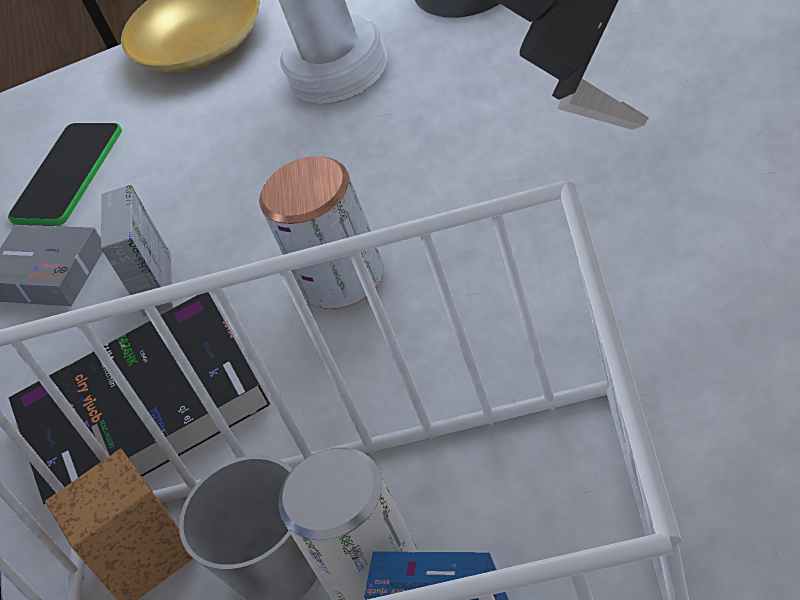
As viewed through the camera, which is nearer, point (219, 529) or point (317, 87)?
point (219, 529)

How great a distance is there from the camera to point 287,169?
993mm

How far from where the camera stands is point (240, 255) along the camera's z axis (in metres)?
1.107

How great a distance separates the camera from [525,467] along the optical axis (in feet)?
2.887

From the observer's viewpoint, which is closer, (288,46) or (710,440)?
(710,440)

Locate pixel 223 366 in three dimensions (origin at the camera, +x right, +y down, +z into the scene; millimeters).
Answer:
(-139, 52, 984)

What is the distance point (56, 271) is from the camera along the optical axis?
1116 mm

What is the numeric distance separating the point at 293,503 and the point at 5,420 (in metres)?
0.232

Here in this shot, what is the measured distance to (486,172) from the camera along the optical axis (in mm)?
1095

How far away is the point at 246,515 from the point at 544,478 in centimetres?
21.1

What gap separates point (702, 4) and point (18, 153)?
706 mm

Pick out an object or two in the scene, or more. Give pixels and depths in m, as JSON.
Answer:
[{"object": "cup", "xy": [245, 530], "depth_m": 0.882}]

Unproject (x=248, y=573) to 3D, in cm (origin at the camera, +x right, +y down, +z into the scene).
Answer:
(-9.7, 17.6, 80.2)

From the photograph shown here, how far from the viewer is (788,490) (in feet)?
2.673

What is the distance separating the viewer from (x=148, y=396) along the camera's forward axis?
0.984 metres

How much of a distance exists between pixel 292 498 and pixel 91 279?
0.456 m

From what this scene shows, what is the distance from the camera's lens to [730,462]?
0.840 metres

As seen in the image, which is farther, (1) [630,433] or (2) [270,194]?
(2) [270,194]
